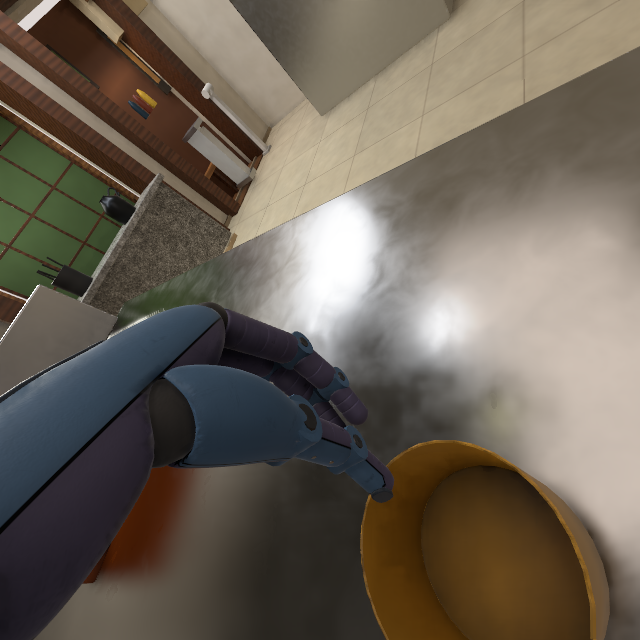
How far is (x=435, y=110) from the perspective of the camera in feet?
6.928

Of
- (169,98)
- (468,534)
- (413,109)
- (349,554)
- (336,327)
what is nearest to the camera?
(468,534)

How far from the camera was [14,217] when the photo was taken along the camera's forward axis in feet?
9.271

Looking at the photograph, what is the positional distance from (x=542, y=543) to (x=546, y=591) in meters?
0.025

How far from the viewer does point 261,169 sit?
13.821 feet

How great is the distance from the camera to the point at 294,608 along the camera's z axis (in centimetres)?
30.2

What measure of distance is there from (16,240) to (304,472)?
3734 mm

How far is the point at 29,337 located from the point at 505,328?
1.671 metres

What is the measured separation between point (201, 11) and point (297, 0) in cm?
177.9

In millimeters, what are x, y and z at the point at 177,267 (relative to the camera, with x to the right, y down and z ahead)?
(-1434, -528, 3201)

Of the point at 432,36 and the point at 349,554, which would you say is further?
the point at 432,36

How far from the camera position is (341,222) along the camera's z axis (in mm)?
553

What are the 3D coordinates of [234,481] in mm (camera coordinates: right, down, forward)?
(-118, 224, 440)

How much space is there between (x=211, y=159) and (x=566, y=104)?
14.205 ft

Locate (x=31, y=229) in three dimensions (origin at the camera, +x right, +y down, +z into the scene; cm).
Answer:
(-263.1, -82.5, 289.9)

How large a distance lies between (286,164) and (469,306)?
12.435 feet

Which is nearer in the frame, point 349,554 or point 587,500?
point 587,500

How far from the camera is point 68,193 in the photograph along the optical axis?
3.124 m

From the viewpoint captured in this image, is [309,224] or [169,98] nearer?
[309,224]

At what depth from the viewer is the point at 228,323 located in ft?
0.448

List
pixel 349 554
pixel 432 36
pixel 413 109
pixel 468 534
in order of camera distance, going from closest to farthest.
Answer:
1. pixel 468 534
2. pixel 349 554
3. pixel 413 109
4. pixel 432 36

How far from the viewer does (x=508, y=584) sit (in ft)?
0.687

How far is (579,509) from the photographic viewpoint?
0.204m
